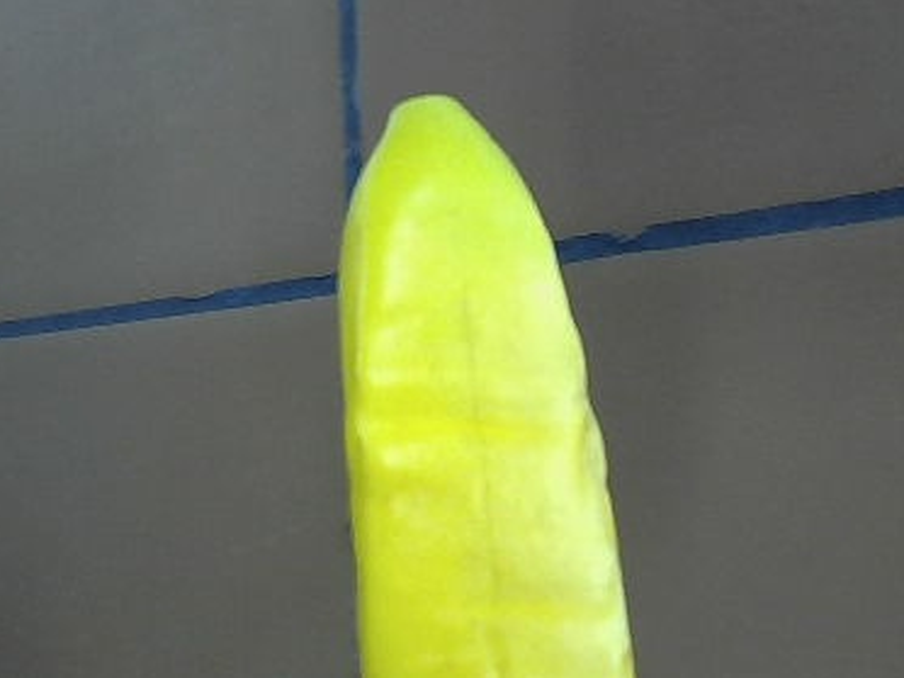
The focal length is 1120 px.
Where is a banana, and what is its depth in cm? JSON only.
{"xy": [496, 664], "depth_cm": 12.2}
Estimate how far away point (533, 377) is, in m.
0.131
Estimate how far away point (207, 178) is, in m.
0.576
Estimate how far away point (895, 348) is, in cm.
37.0
